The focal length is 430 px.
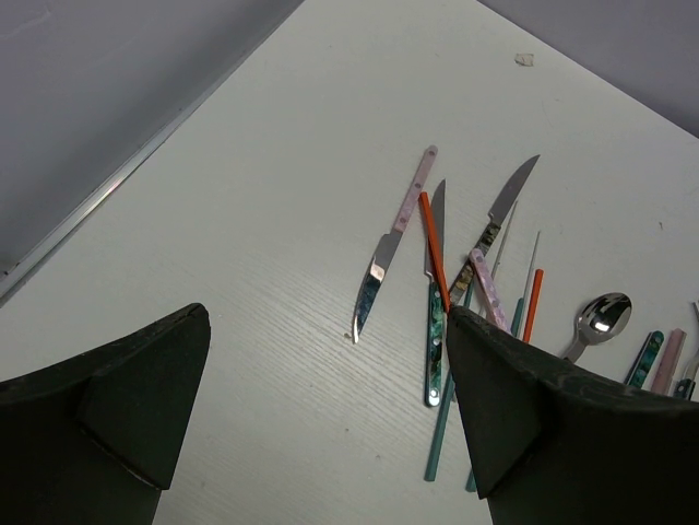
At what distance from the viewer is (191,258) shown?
385 millimetres

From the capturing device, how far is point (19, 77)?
298 mm

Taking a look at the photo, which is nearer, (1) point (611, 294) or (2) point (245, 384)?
(2) point (245, 384)

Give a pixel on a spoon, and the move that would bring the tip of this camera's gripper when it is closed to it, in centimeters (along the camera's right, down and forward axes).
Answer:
(601, 317), offset (26.3, 3.4, 27.2)

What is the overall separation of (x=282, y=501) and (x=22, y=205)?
1.073 ft

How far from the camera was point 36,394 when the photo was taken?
71mm

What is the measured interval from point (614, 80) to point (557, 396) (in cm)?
65.4

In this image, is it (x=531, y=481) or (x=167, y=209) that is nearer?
(x=531, y=481)

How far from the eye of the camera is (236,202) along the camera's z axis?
0.411 m

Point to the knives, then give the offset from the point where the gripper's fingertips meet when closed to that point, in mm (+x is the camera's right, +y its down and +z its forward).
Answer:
(434, 328), offset (92, 41, 250)

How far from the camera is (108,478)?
8.7 centimetres

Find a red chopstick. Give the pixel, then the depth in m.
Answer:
(431, 246), 0.426 m

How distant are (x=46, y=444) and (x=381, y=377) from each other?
12.98 inches

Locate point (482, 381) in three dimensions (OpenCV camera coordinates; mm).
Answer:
(36, 30, 111)

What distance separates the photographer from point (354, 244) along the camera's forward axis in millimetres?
419

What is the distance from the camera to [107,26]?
1.105 feet

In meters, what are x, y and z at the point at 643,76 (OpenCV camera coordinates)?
(0.390, -0.245, 0.546)

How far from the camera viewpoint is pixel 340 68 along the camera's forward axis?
49.0 centimetres

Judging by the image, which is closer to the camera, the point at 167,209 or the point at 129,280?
the point at 129,280

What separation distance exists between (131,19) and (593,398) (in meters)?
0.422
